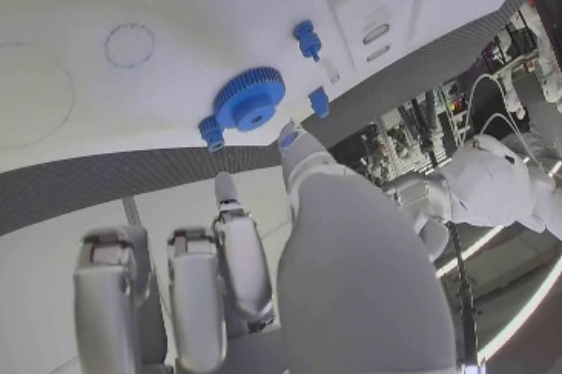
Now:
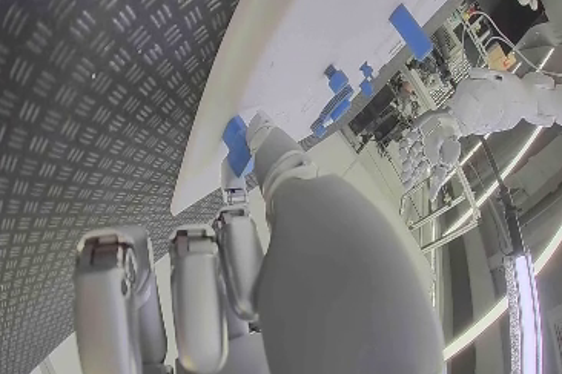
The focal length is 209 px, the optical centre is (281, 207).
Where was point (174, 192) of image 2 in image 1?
out of view
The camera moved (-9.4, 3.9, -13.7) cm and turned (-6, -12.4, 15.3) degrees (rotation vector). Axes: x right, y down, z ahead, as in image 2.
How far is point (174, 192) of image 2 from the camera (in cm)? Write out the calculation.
In image 1: out of view, so can't triangulate
Estimated depth: about 15.8 cm
